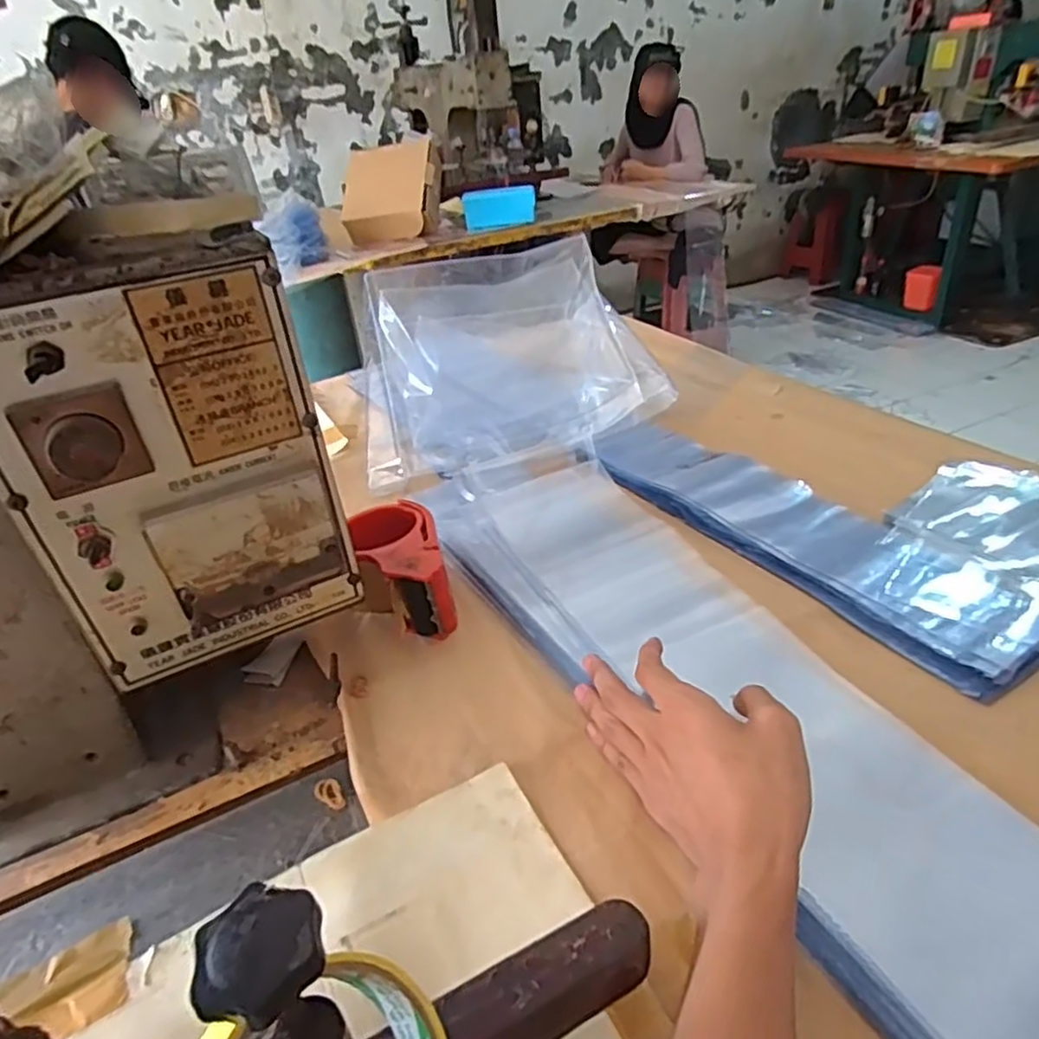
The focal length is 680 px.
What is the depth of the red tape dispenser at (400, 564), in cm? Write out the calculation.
Opposite edges: (398, 500), (436, 640)
Actual size ≈ 11.9 cm
Apparent size = √((436 − 398)² + (640 − 500)²) = 145 px
Distance = focal length × actual size / apparent size = 680 × 11.9 / 145 = 55.8 cm
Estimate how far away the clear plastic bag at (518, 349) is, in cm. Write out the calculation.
Opposite edges: (366, 453), (671, 382)
Actual size ≈ 37.4 cm
Apparent size = √((671 − 366)² + (453 − 382)²) = 313 px
Distance = focal length × actual size / apparent size = 680 × 37.4 / 313 = 81.3 cm
